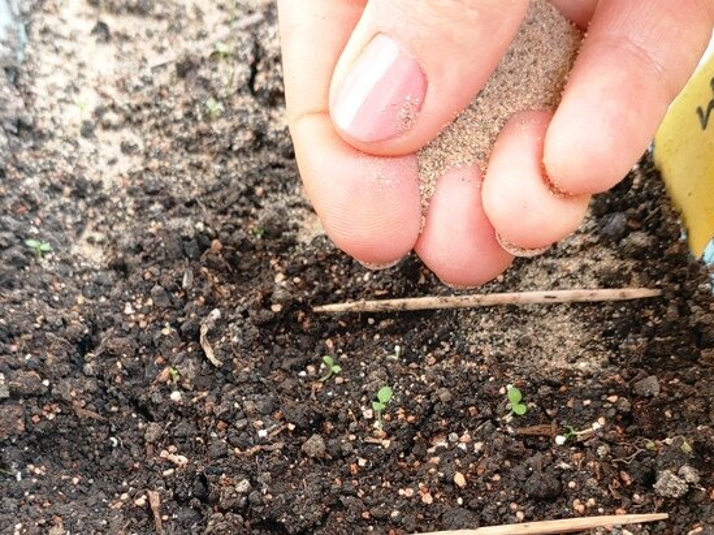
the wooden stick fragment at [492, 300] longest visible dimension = 6 centimetres
